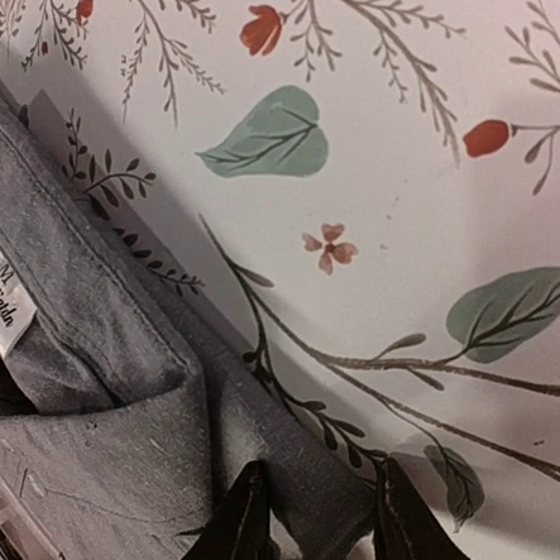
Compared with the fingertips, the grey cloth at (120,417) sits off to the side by 4.7 cm left.
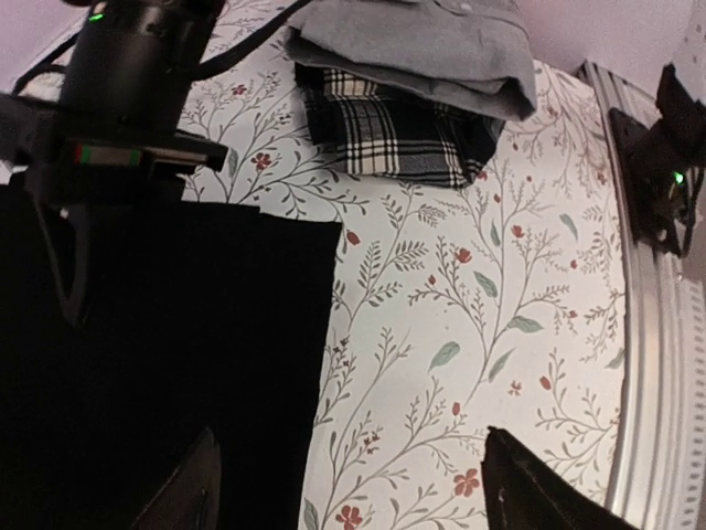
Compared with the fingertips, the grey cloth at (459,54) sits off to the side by 8.2 cm right.
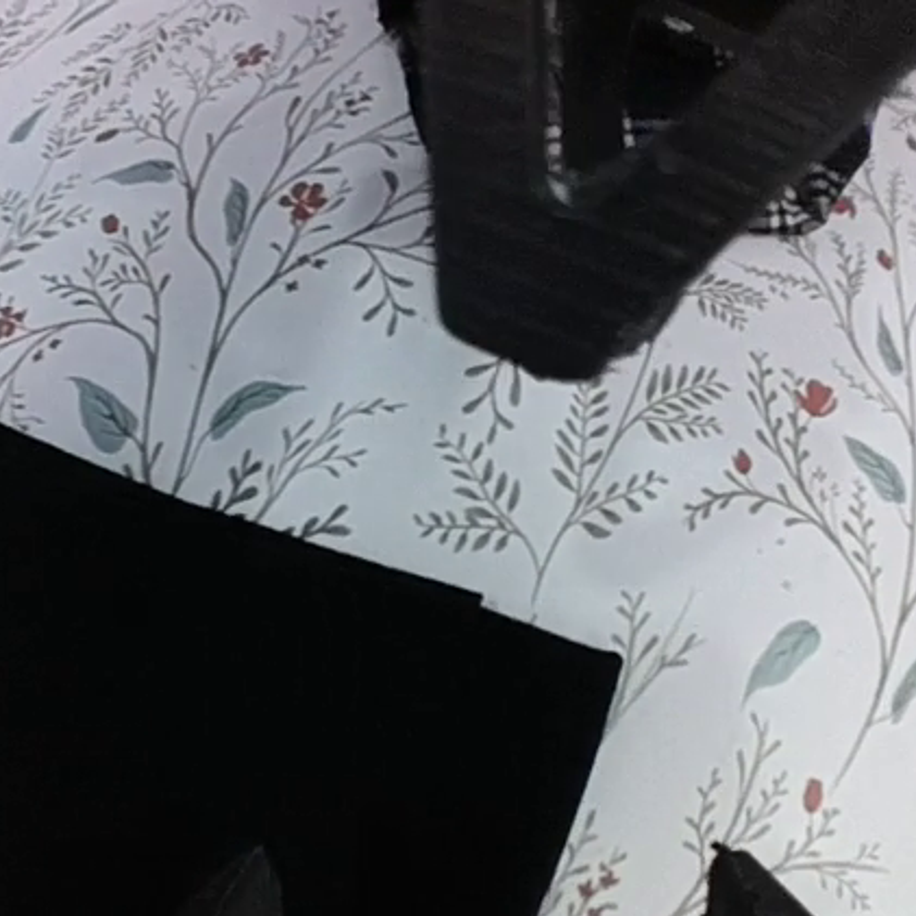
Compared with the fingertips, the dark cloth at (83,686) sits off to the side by 10.0 cm left.
